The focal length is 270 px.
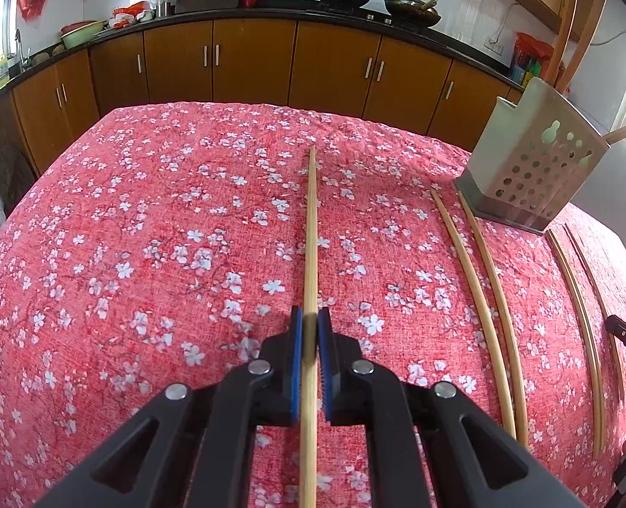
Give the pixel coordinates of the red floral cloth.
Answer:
(136, 250)

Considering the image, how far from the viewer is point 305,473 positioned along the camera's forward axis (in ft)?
0.270

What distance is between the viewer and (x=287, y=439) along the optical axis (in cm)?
9.4

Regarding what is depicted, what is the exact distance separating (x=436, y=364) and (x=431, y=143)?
275 millimetres

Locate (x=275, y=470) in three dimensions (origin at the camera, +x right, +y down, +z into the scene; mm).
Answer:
(-15, 91, 83)

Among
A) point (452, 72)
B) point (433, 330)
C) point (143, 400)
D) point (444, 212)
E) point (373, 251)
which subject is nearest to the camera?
point (143, 400)

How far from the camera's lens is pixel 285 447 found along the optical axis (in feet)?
0.298

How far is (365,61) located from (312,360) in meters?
1.291

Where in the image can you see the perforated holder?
(536,172)

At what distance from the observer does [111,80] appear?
0.892 metres

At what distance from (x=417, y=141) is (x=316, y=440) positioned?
0.320 meters

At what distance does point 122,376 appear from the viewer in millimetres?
93

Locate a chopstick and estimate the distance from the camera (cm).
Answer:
(311, 229), 16.5 cm

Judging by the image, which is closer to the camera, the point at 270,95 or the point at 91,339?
the point at 91,339

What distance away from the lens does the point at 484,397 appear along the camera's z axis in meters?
0.112

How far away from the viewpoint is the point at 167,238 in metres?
0.146

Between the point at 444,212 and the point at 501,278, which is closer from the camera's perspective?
the point at 501,278

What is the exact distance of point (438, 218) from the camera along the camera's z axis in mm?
201

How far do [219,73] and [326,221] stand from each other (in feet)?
4.098

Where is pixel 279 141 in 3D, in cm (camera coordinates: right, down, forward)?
(-3.1, -10.6, 23.3)
